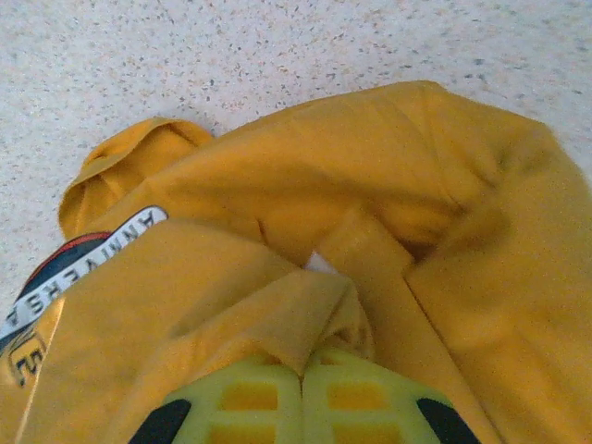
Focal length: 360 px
From where this photo was taken, how far away is the point at 467,42? In metres, please. Roughly is fine. Digits only.
0.20

Estimate the real-world distance between the point at 428,374 and the point at 138,93. In metres, please. Roughly is fine. Digits only.
0.27

Give the depth of the point at 176,397 relative to the camera. In metres, please. Roughly is fine. Digits only.
0.06

What's the depth of the point at 256,102 in this frame? In metres, please. Roughly is fine. Digits only.
0.24

How far is the point at 176,397 away from the point at 375,84? In metres, please. Roughly is fine. Digits only.
0.20

Given the point at 138,93 and the point at 375,84, return the one farther from the camera.
point at 138,93

